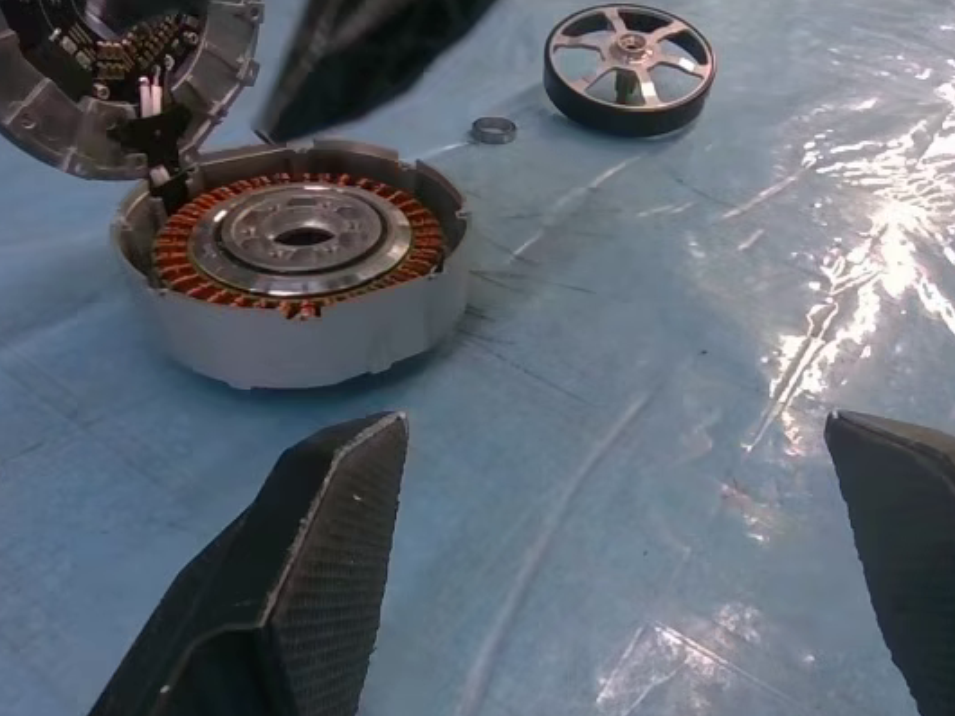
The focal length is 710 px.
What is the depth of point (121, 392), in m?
0.191
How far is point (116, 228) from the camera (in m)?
0.186
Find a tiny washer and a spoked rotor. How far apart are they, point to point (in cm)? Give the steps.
Tiny washer: at (492, 130), depth ≈ 31.8 cm
Spoked rotor: at (631, 69), depth ≈ 33.0 cm
Gap across the image ≈ 7.2 cm
Depth gap = 33.0 - 31.8 = 1.2 cm
Distance = √(gap across the image² + depth gap²) = √(7.2² + 1.2²) = 7.3 cm
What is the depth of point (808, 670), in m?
0.147
